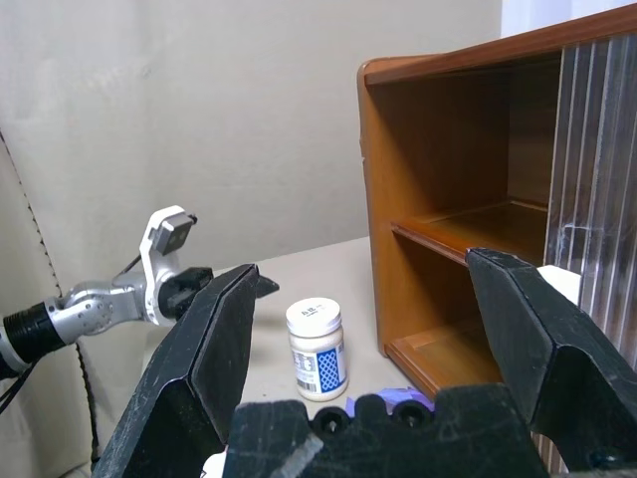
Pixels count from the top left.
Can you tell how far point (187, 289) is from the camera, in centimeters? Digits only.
36.8
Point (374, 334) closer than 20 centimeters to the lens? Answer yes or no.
No
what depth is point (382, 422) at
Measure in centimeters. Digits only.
6.0
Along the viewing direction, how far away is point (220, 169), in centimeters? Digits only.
70.1
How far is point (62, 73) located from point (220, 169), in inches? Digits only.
11.0
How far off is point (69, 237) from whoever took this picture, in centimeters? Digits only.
66.3
